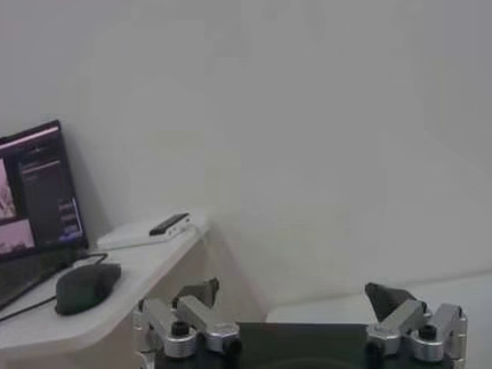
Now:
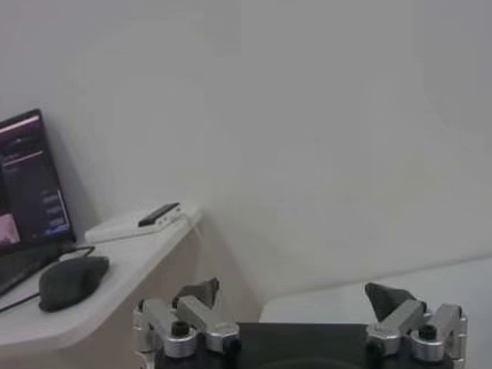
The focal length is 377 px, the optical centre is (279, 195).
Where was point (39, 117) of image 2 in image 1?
[58, 127]
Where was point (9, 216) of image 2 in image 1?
[26, 222]
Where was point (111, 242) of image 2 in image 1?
[123, 250]
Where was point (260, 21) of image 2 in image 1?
[271, 43]
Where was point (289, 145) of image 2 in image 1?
[295, 161]
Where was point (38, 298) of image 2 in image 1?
[54, 302]
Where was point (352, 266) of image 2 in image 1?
[354, 280]
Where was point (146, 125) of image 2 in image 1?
[159, 138]
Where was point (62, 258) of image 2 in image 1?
[76, 264]
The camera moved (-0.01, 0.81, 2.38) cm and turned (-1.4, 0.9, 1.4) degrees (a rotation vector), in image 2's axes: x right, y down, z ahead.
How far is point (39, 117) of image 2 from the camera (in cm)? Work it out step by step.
Same point in image 1: (58, 127)
Lens distortion: small
Corrected for the turn = (58, 127) rotated by (1.4, -0.9, -1.4) degrees = (47, 122)
Disparity in x = 47 - 39 = 8 px, too small to triangulate
Estimated depth: about 66.3 cm
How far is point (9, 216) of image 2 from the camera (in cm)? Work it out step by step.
Same point in image 1: (26, 222)
Lens distortion: small
Corrected for the turn = (26, 222) rotated by (1.4, -0.9, -1.4) degrees = (18, 219)
Disparity in x = 18 - 9 = 9 px, too small to triangulate
Estimated depth: about 70.9 cm
